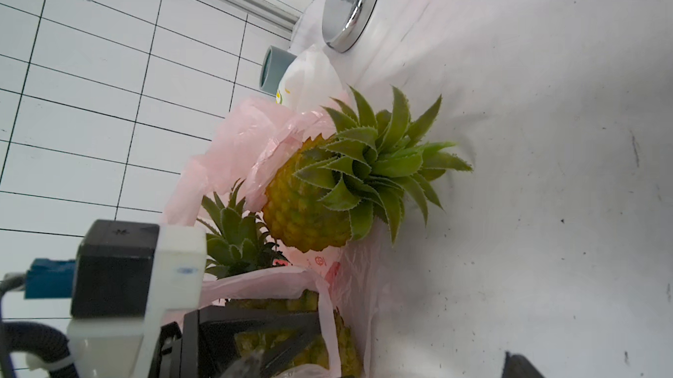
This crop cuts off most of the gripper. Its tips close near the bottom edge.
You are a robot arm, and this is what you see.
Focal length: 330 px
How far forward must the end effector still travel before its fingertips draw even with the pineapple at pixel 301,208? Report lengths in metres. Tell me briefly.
0.168 m along the approach axis.

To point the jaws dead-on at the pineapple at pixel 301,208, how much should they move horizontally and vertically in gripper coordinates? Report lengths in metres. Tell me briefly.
You'd move 0.064 m to the left and 0.046 m down.

